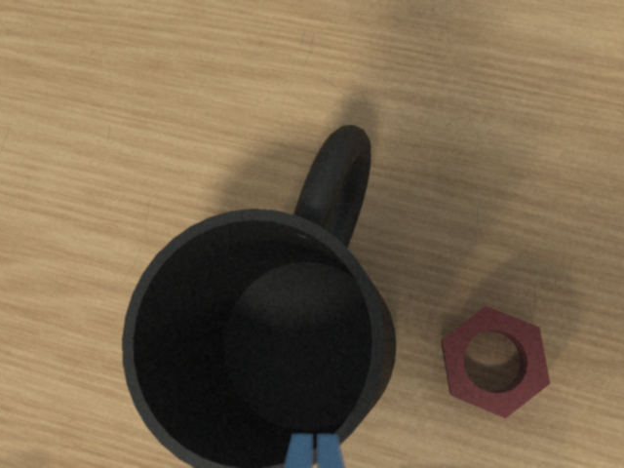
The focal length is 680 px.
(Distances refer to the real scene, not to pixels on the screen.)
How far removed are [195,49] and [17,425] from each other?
165 millimetres

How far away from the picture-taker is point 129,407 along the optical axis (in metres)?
0.260

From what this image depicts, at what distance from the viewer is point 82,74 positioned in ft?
0.943

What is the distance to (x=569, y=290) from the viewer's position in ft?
0.797

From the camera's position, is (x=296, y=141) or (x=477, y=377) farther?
(x=296, y=141)

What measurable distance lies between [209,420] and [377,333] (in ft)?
0.217

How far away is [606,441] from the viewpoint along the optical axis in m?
0.233

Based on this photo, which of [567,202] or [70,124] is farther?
[70,124]

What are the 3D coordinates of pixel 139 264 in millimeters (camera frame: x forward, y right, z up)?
(269, -68, -12)

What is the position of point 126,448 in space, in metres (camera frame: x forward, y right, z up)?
(0.258, -0.070, -0.081)

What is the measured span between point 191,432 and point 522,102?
6.64 inches

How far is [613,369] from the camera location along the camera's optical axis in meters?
0.236

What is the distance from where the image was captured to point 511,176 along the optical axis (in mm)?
253

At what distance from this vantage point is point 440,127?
0.853 feet

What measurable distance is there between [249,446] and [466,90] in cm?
15.3

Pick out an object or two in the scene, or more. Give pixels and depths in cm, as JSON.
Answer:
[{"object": "mug", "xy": [262, 325], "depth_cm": 25.4}, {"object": "nut", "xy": [528, 365], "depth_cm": 22.5}]

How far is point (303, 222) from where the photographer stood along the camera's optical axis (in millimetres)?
172
